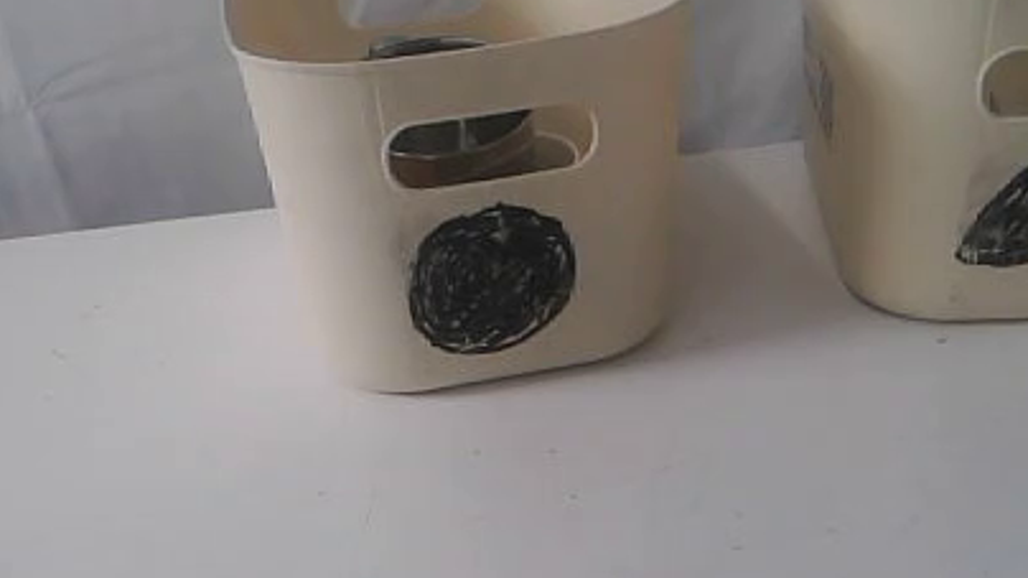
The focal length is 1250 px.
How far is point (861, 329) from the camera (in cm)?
53.9
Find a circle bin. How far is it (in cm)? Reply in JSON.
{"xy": [466, 278], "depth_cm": 48.8}
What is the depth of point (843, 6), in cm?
47.6
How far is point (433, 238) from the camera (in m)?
0.476
